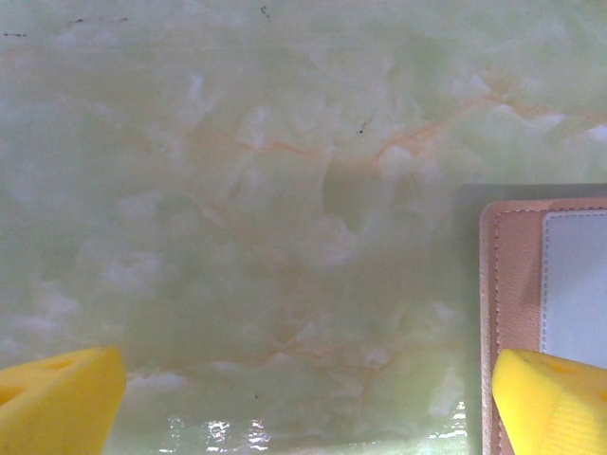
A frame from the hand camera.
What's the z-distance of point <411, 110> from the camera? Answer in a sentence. From the viewpoint of this photo, point <411, 110> is 107 millimeters away.
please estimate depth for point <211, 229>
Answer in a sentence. Point <211, 229> appears at a camera distance of 103 millimeters.
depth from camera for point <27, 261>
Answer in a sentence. The camera depth at point <27, 261> is 100 millimeters.
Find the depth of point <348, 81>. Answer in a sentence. Along the camera's viewing axis, point <348, 81> is 106 millimeters out.
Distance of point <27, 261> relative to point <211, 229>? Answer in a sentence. The straight-line distance between point <211, 229> and point <27, 261> is 50 millimeters.
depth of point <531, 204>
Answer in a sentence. The estimated depth of point <531, 204> from the camera is 109 millimeters.
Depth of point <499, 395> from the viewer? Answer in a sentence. The z-distance from the camera to point <499, 395> is 89 millimeters.
